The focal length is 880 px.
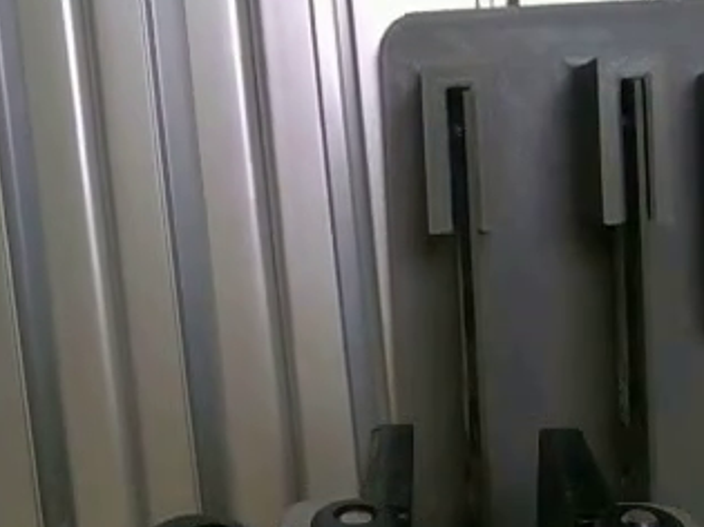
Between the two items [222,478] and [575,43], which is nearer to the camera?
[575,43]

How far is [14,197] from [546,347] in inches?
5.33

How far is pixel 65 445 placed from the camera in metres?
0.228

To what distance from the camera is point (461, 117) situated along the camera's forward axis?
0.190m

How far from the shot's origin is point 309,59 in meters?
0.213

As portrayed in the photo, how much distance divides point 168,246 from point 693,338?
12.8 centimetres

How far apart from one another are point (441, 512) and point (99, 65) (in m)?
0.137

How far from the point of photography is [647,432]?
204mm

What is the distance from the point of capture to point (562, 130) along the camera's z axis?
7.91 inches

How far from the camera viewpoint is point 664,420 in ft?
0.676

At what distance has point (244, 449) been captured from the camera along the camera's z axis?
22.4 cm

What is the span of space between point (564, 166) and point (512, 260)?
0.082ft

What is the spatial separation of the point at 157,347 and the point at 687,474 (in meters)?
0.132

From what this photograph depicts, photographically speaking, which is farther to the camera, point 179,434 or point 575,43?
point 179,434

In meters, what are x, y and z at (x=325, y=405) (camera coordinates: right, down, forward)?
(-0.006, 0.035, 0.221)

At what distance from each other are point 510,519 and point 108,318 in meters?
0.110

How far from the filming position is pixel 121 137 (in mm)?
219

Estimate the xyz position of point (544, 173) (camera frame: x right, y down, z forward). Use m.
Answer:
(0.045, -0.021, 0.202)

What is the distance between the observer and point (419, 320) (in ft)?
0.687

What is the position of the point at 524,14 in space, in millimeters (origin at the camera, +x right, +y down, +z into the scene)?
(40, -58, 200)
